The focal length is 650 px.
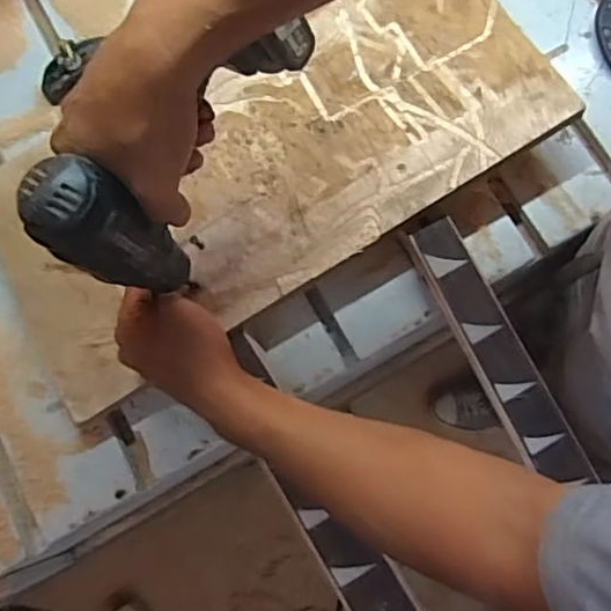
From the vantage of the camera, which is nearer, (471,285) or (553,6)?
(471,285)

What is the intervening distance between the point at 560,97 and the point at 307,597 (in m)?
1.102

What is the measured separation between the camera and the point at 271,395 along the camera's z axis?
18.23 inches

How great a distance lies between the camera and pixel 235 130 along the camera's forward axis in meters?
0.606

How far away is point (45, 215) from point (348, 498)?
232 millimetres

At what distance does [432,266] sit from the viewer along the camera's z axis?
0.573 meters

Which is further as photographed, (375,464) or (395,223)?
(395,223)

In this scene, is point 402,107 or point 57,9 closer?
point 402,107

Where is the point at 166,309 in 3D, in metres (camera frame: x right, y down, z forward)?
(-0.104, 0.001, 0.511)

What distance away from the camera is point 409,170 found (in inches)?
22.10

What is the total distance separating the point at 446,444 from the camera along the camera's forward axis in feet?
1.355

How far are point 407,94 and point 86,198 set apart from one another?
1.084 feet

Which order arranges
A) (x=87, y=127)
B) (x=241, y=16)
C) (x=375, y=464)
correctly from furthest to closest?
(x=375, y=464) → (x=87, y=127) → (x=241, y=16)

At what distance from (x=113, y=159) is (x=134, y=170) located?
1.2 centimetres

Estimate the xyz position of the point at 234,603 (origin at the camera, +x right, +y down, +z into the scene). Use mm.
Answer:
(-132, 572, 1331)

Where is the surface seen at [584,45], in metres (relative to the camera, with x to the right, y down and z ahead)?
(0.285, -0.265, 0.626)

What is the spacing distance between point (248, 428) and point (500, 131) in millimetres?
328

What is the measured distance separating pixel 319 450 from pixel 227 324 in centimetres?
17.8

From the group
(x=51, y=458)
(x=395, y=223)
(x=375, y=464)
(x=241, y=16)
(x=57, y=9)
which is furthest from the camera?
(x=57, y=9)

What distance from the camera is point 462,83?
568 millimetres

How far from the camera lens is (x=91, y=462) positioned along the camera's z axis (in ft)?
1.995

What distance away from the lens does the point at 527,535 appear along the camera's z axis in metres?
0.337

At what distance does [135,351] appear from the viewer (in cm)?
50.9
